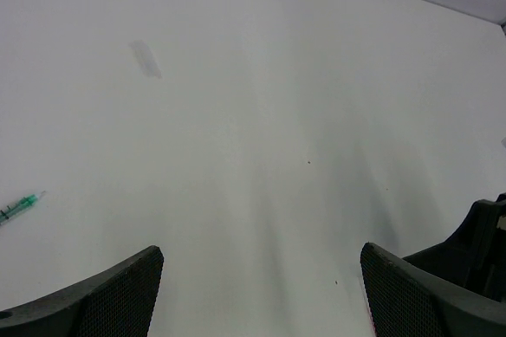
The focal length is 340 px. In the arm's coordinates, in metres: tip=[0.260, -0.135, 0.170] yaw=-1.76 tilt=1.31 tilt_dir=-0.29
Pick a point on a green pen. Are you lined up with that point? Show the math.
Green pen: at (6, 212)
Where the gripper would land if it went straight down: (189, 303)
Error right in the picture ≈ -0.146 m
Error up in the picture ≈ 0.057 m
Picture right, in the arm's axes = (cos(yaw), sin(yaw)) = (cos(-1.76), sin(-1.76)) = (-0.188, -0.982)
Picture up, in the arm's axes = (-sin(yaw), cos(yaw)) = (0.982, -0.188)
Move = error right · picture right + error up · picture up = -0.146 · (-0.188, -0.982) + 0.057 · (0.982, -0.188) = (0.083, 0.133) m
New position = tip + move = (0.260, -0.135) + (0.083, 0.133) = (0.343, -0.002) m
Length of the move = √(0.083² + 0.133²) = 0.157 m
Lined up (within 0.02 m)? 0.157 ≥ 0.02, so no
